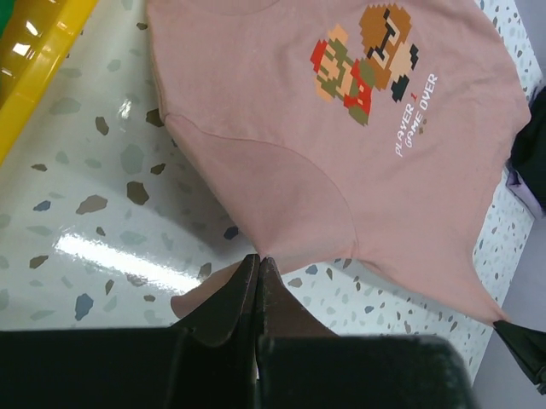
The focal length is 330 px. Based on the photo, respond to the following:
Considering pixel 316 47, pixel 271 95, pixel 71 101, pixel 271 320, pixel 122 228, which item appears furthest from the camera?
pixel 316 47

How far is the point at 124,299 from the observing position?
280 mm

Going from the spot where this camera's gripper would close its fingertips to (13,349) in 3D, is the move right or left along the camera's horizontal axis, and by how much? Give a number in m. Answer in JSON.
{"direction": "left", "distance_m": 0.017}

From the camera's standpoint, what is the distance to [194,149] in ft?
0.871

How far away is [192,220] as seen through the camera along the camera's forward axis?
11.90 inches

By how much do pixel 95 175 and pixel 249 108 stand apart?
0.143m

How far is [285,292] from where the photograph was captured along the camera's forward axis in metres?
0.099

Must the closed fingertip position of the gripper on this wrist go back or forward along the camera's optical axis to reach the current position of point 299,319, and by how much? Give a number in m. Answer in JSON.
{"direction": "back", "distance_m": 0.069}

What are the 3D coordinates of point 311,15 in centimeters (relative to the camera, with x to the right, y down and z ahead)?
(3.4, -19.6, 33.7)

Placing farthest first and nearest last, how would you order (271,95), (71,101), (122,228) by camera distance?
1. (271,95)
2. (122,228)
3. (71,101)

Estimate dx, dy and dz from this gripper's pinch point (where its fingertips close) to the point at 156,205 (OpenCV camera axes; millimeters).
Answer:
(-96, -26, 134)

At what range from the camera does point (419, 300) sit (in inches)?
21.33

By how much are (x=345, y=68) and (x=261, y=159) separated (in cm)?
15.6

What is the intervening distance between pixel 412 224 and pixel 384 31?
25.7 cm

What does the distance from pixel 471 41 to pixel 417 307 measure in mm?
427

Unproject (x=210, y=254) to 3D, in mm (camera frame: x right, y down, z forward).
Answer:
(-65, 45, 318)

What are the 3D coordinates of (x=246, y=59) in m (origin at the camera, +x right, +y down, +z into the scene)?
(-0.029, -0.135, 0.302)

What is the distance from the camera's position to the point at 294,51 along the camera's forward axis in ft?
1.079

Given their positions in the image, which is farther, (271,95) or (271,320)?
(271,95)

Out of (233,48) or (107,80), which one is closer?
(107,80)

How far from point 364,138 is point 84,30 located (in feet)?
0.978

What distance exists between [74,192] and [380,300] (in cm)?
41.0

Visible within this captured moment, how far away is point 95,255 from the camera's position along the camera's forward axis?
26.1cm

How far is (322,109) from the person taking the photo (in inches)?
14.11

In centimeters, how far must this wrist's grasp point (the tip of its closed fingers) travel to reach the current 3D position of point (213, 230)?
17.6

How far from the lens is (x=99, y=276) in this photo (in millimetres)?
265

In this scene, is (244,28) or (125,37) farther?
(244,28)
